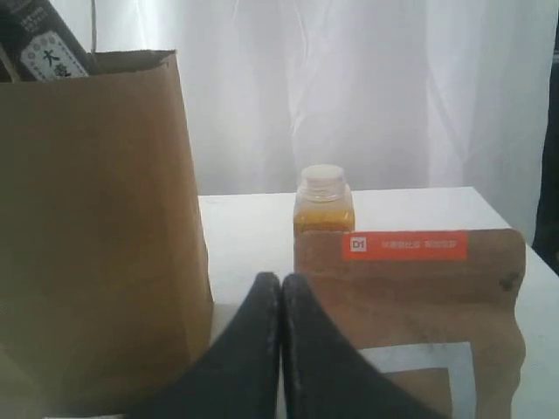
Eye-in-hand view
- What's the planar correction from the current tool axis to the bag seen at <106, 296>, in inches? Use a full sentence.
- To center the bag seen at <106, 296> on the tool axis, the gripper moves 4 in left and 3 in down.
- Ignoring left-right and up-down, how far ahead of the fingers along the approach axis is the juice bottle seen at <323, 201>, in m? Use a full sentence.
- Projected onto the approach axis, the distance from the fingertips to the juice bottle seen at <323, 201> comes to 0.24 m.
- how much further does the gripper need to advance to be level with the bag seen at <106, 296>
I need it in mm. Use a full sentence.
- Only counting the approach direction, the bag seen at <106, 296> is forward of the fingertip plane by 131 mm.
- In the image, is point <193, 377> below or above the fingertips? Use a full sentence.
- In the image, point <193, 377> is below the fingertips.
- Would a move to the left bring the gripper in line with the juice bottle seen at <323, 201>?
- no
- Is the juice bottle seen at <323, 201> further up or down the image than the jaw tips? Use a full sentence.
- In the image, the juice bottle seen at <323, 201> appears further up.
